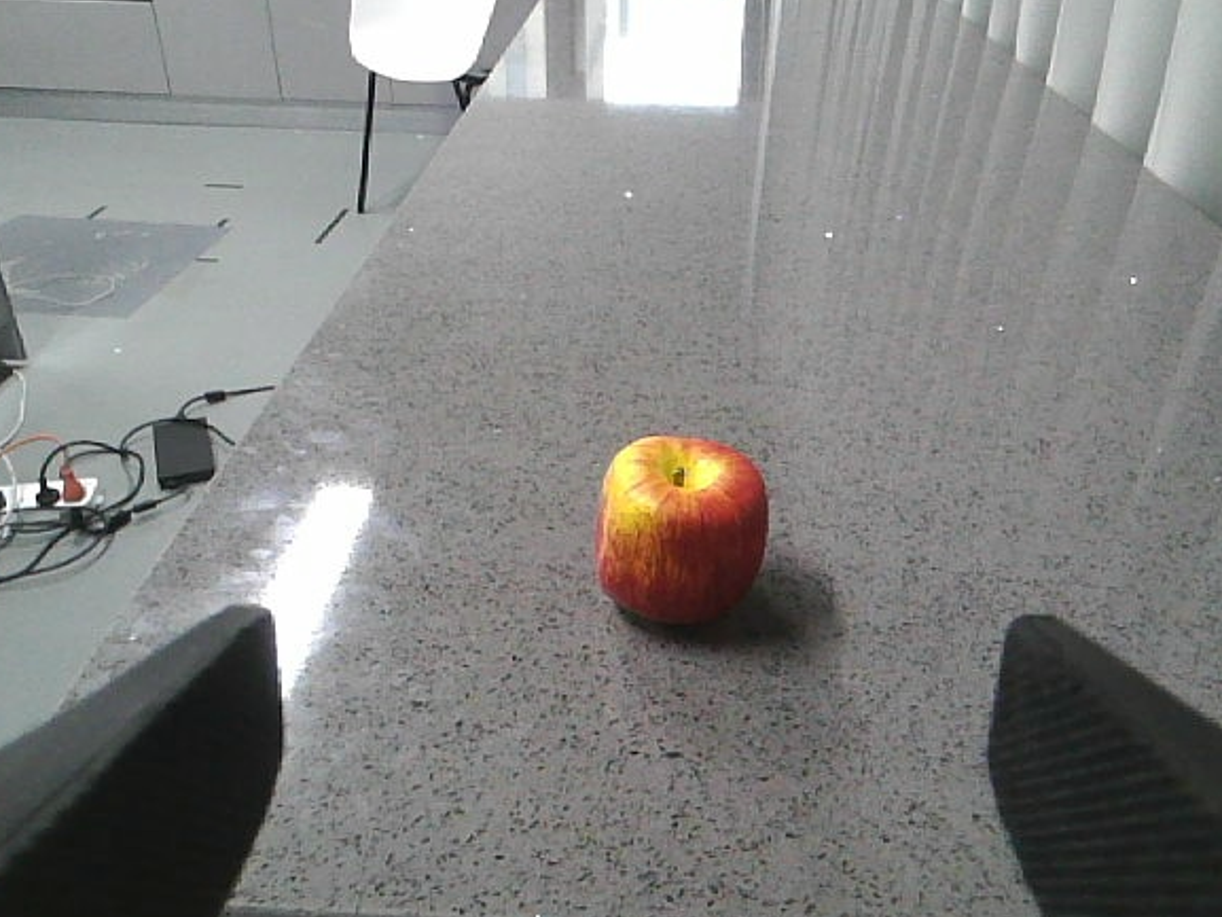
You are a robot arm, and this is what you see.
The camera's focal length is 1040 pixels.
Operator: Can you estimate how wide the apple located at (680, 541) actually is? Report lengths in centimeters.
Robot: 6.5 cm
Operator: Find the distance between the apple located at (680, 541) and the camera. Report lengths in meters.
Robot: 0.387 m
